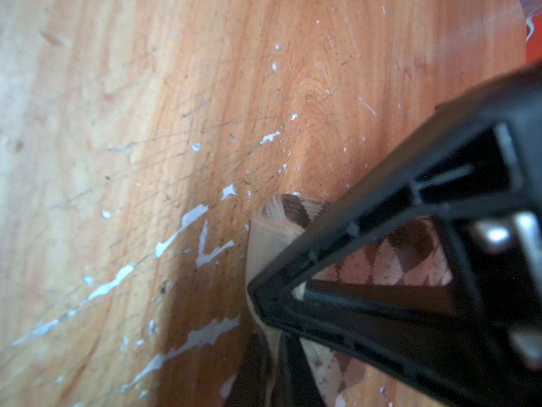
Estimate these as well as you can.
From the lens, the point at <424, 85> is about 20 centimeters away.
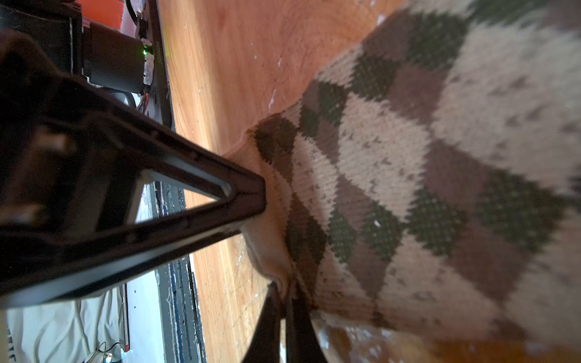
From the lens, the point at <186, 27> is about 20 centimeters away.
